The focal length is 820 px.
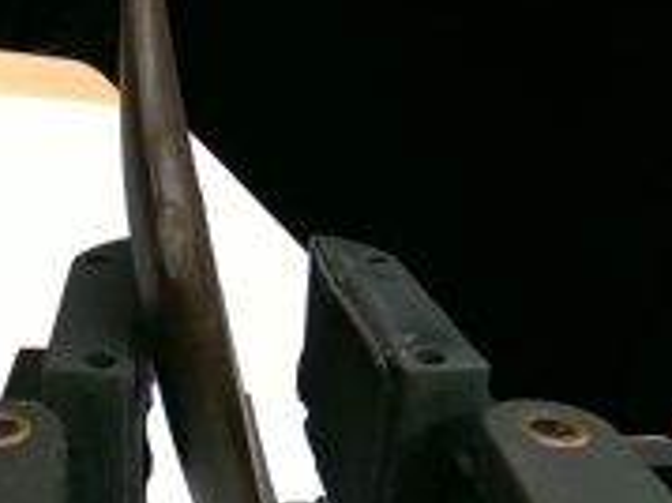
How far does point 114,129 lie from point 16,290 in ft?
0.727

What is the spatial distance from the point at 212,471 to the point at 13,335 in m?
0.295

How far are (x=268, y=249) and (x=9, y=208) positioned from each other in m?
0.204

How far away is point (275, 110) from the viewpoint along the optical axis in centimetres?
137.5

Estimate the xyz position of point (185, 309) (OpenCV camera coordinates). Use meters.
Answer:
(-0.017, 0.006, 0.090)

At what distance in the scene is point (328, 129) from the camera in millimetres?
1331

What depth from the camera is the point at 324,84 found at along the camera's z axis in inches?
52.27

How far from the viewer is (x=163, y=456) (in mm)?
362

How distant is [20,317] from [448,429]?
1.071 ft

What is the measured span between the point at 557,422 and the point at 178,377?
1.55 inches

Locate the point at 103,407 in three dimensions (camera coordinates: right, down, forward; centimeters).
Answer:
(-2.2, 1.5, 7.6)

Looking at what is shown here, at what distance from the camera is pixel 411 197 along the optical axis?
49.99 inches

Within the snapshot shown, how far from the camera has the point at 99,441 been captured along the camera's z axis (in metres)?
0.076

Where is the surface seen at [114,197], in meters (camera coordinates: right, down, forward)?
(-0.141, -0.035, 0.506)

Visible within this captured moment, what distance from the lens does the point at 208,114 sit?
1437 millimetres

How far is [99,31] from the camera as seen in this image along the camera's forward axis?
56.69 inches

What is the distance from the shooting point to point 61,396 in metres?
0.075

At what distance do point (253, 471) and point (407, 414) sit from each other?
0.089 feet
